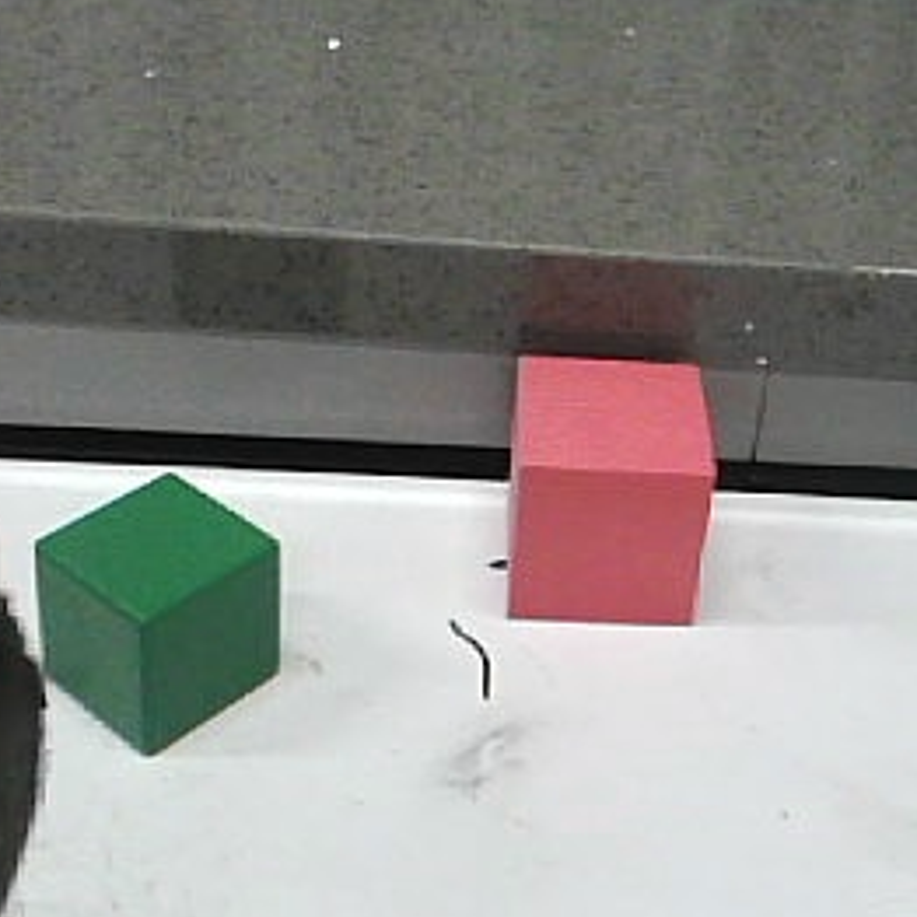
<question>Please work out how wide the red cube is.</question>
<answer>The red cube: about 2.3 in.</answer>
